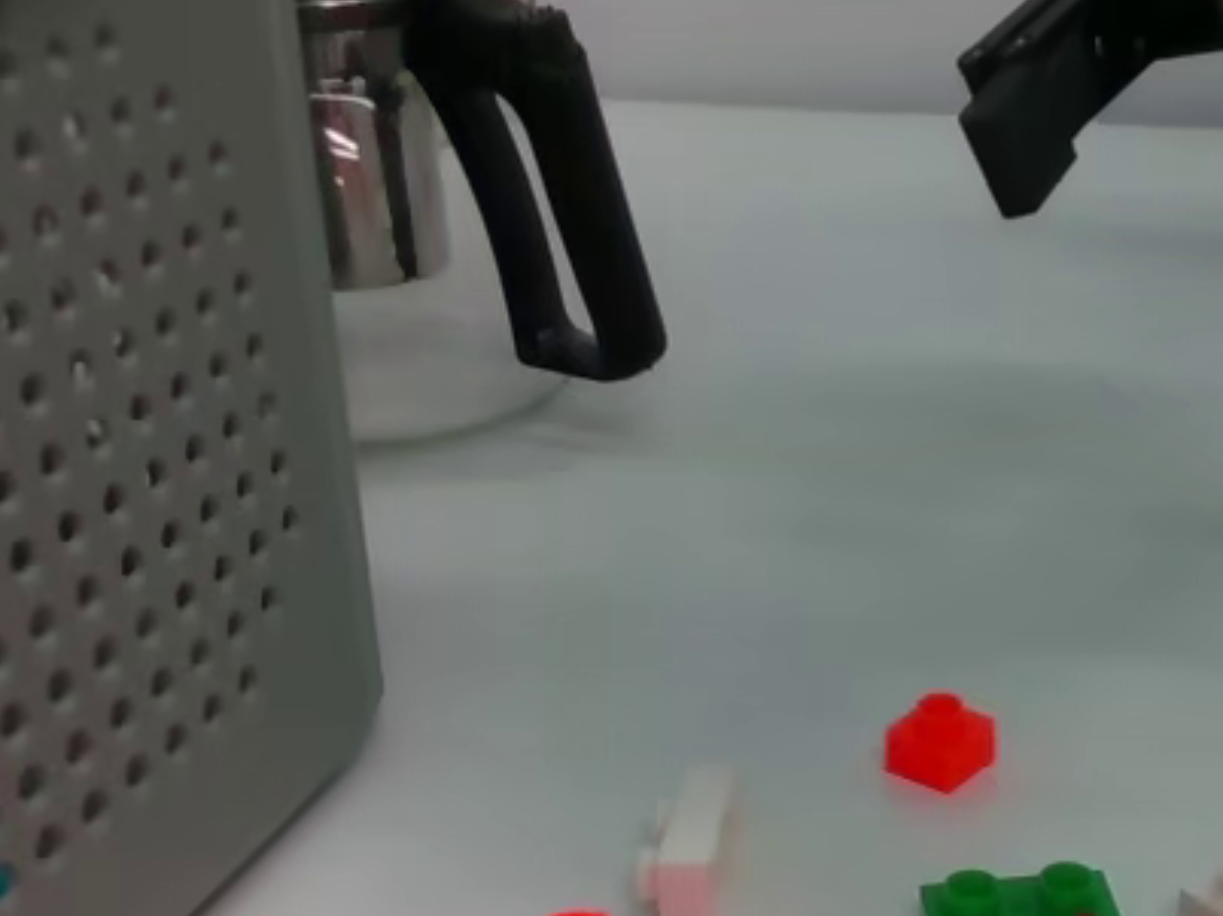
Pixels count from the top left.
After a left-right flip of the picture, where would the small red block at pixel (941, 741) sit relative to the black handle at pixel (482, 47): right or left?
(A) left
(B) right
(A) left
For a loop over y counting down from height-1 in top-left-origin pixel coordinates, which is reached first, the small red block at pixel (941, 741) or the black handle?
(A) the black handle
(B) the small red block
(B) the small red block
Suppose the photo is turned upside down. Does the black handle end up nearer the bottom than the small red block at pixel (941, 741)?
(A) no
(B) yes
(B) yes
On a slide of this picture viewed from its reverse side, which way from the black handle is the small red block at pixel (941, 741), left or right?
(A) left
(B) right
(A) left
